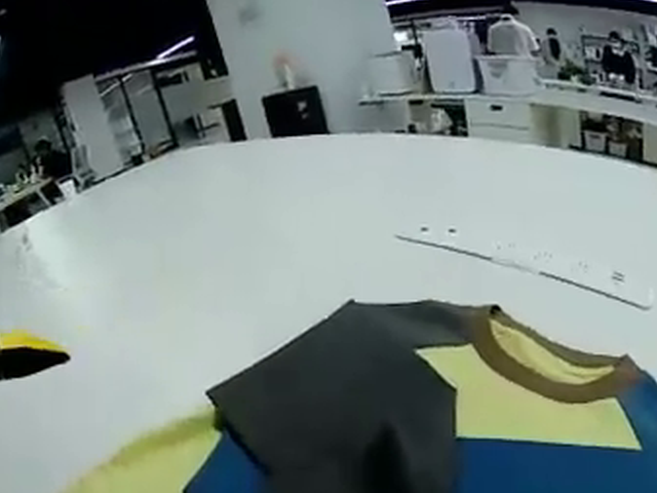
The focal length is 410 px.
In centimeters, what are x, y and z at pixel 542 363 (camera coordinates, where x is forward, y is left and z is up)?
(25.3, -15.3, -7.2)

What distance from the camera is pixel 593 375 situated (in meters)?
0.233

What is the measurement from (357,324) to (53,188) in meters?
5.228

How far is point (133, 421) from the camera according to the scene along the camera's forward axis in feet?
0.833

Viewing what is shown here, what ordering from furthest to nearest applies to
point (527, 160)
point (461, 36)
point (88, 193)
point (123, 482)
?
point (461, 36)
point (88, 193)
point (527, 160)
point (123, 482)

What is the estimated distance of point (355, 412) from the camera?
23.8 centimetres

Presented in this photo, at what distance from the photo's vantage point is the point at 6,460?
21.9cm

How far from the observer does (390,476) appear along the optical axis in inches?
6.81

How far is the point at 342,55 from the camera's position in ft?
9.134

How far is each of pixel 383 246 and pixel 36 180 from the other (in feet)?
17.343

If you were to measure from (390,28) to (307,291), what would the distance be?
3.356 metres

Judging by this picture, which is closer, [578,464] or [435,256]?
[578,464]

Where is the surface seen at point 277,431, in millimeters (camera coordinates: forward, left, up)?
(226, 28, -110)

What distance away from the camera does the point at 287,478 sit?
0.195 meters

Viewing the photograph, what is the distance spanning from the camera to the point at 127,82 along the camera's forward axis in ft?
17.120

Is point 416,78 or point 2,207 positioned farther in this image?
point 2,207

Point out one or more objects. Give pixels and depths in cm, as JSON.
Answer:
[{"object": "collar", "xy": [542, 345], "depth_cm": 27.0}]

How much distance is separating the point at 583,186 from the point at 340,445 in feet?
2.009
